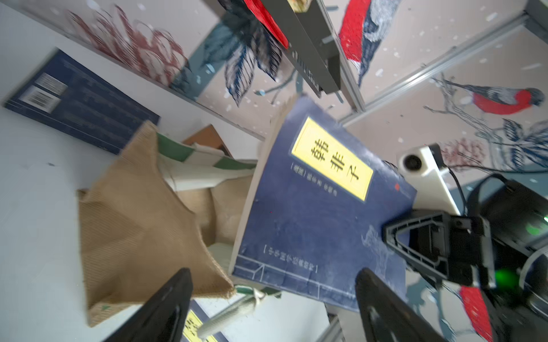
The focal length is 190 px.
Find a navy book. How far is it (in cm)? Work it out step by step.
Location: (326, 193)
Opposite edges: (311, 297), (356, 139)
Span in pixels = sqrt((356 - 311)**2 + (297 - 139)**2) = 164 px
Actual span ~ 13.1 cm
Depth = focal length * actual span / span in pixels = 190 * 13.1 / 164 = 15.2 cm
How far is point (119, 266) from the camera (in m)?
0.285
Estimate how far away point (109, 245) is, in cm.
28.5
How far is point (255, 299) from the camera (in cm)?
21.8
